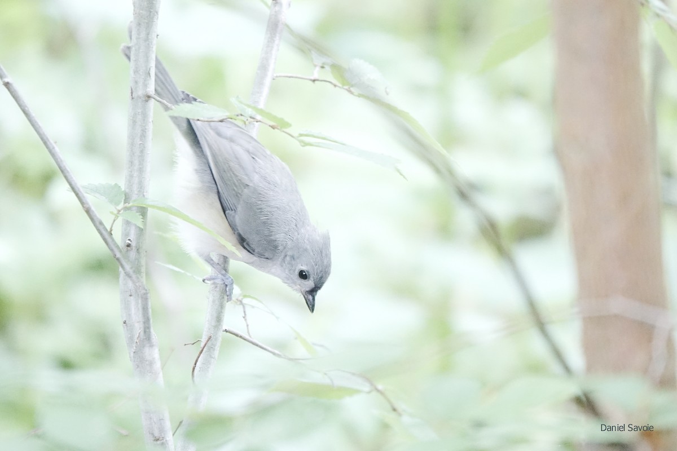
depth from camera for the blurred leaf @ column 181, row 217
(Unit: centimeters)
About 42.4cm
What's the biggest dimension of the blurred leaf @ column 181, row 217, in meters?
About 0.051m
